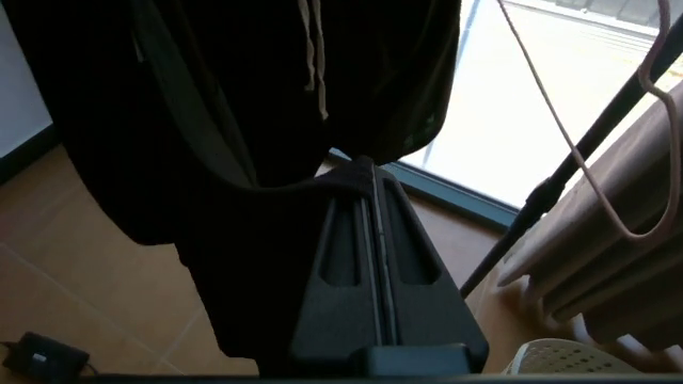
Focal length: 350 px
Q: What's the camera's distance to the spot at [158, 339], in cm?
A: Approximately 114.3cm.
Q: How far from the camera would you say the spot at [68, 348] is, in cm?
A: Looks like 109.2cm.
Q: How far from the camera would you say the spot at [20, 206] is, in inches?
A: It's 55.1in away.
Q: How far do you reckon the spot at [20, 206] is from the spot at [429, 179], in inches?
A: About 66.3in, straight-line.
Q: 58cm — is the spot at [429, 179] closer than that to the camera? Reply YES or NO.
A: NO.
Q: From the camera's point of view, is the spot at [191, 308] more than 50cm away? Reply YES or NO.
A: YES.
